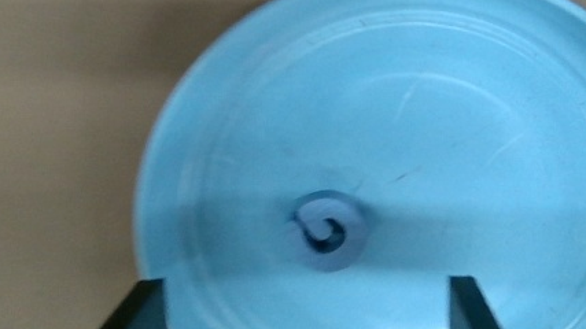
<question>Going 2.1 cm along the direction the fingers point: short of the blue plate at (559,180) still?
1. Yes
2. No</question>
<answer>1. Yes</answer>
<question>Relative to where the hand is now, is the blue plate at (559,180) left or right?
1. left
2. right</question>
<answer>2. right</answer>
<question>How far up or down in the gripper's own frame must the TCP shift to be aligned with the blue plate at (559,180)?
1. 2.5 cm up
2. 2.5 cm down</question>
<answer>1. 2.5 cm up</answer>
